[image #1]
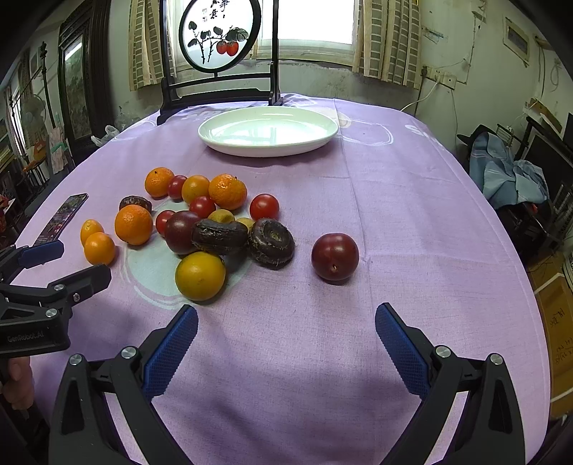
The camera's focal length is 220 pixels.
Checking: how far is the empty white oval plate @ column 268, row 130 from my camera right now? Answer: 39.2 cm
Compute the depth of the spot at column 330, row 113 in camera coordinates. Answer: 46.0 cm
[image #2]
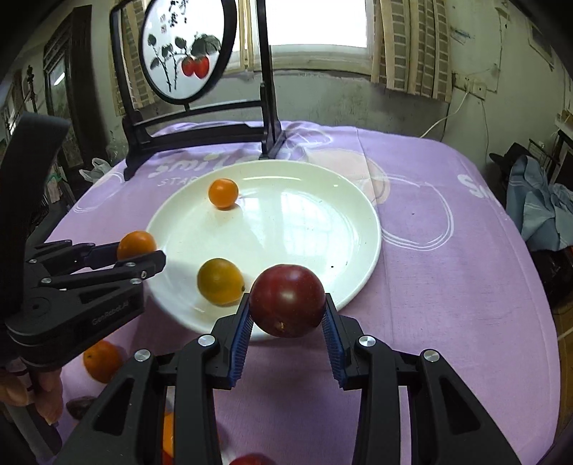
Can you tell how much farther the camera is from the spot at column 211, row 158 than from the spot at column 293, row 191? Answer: 10.1 cm
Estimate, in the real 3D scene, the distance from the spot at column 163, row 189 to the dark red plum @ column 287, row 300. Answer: 33.1 cm
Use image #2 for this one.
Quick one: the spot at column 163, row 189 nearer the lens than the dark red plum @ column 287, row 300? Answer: no
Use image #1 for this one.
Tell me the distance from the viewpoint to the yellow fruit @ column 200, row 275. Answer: 14.7 cm
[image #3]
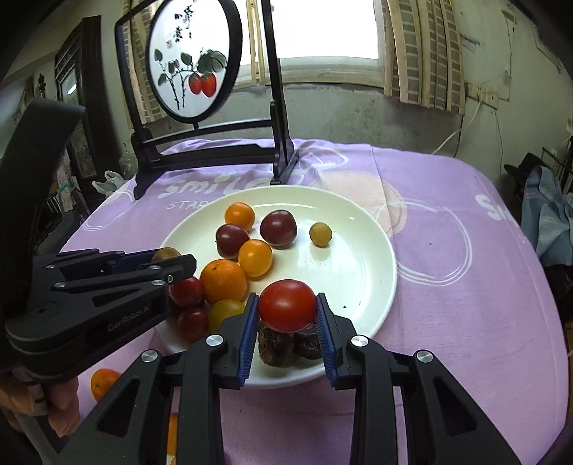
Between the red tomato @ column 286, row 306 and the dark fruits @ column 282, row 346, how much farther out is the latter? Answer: 2.9 cm
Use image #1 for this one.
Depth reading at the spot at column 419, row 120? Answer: 91.3 cm
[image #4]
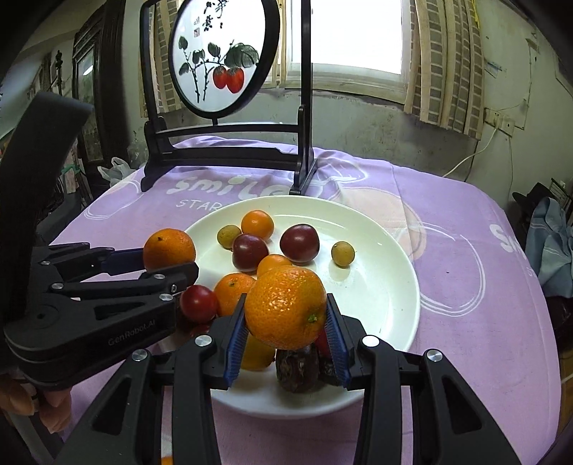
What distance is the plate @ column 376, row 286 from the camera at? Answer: 20.7 cm
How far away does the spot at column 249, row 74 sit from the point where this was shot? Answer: 24.3 cm
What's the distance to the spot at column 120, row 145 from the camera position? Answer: 106.0 cm
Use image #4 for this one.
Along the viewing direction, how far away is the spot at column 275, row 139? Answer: 95.9 cm
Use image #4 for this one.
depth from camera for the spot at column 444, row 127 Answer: 53.2 cm
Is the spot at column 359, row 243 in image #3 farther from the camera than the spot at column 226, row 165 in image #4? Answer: no
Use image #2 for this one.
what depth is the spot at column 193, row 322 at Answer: 14.3 cm
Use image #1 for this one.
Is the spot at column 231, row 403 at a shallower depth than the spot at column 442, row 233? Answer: yes
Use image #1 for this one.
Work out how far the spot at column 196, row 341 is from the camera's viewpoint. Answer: 14.1 cm
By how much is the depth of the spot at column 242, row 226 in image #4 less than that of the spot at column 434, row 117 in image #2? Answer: 45.3 cm
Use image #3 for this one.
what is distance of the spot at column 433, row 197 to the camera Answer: 28.5 cm
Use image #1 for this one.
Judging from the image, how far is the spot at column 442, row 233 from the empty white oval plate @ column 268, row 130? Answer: 35.3 cm
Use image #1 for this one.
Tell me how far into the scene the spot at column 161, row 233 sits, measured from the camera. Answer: 19.8 cm
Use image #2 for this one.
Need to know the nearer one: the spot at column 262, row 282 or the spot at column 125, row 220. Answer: the spot at column 262, row 282
